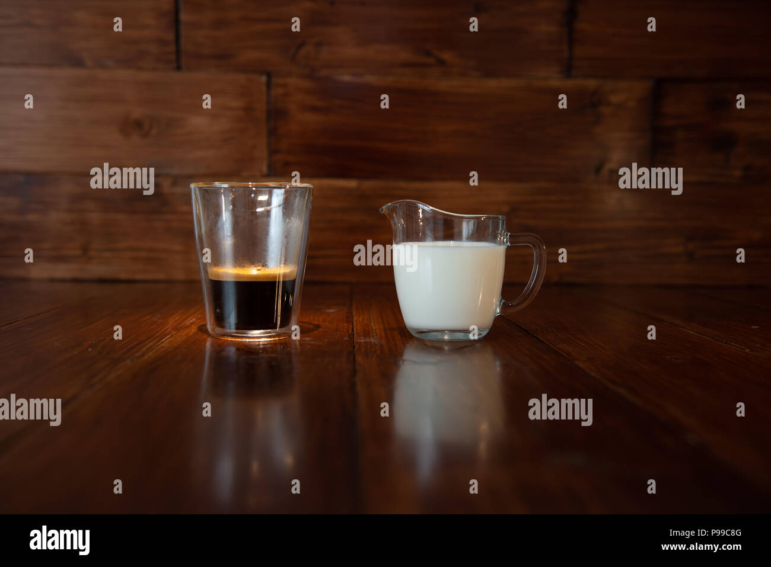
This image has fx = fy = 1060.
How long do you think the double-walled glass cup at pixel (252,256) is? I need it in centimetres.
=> I'd guess 10.6 centimetres.
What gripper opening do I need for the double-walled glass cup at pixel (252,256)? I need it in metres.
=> It's about 0.074 metres across.
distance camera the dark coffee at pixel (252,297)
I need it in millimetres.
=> Close to 727 millimetres.
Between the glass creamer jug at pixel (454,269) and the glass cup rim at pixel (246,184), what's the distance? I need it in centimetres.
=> roughly 15.3 centimetres
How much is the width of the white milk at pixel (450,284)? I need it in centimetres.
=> I'd put it at 7.3 centimetres.
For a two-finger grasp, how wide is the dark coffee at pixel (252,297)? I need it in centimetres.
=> 5.6 centimetres wide.
